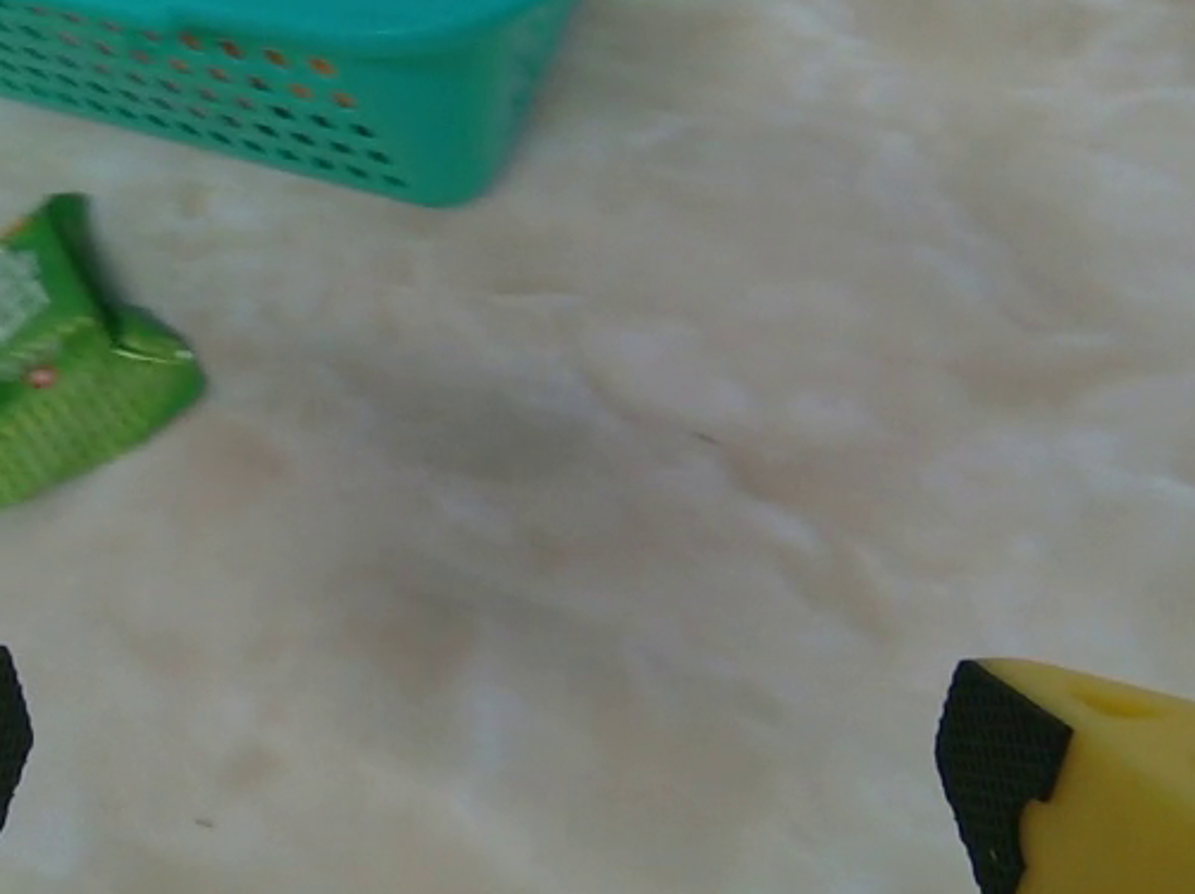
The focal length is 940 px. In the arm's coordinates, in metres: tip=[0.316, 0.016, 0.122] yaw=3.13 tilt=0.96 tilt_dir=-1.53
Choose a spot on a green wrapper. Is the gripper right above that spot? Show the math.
Green wrapper: pixel (39, 375)
Where the gripper would land: (521, 789)
Offset right in the picture ≈ -0.119 m
Offset up in the picture ≈ 0.095 m
Picture right, in the arm's axes = (cos(yaw), sin(yaw)) = (cos(3.13), sin(3.13)) = (-1.000, 0.012)
Picture up, in the arm's axes = (-sin(yaw), cos(yaw)) = (-0.012, -1.000)
Move = offset right * picture right + offset up * picture up = -0.119 * (-1.000, 0.012) + 0.095 * (-0.012, -1.000) = (0.118, -0.096) m
New position = tip + move = (0.316, 0.016) + (0.118, -0.096) = (0.434, -0.080) m
Length of the move = sqrt(0.118^2 + (-0.096)^2) = 0.152 m
Lined up (within 0.02 m)? 0.152 >= 0.02, so no
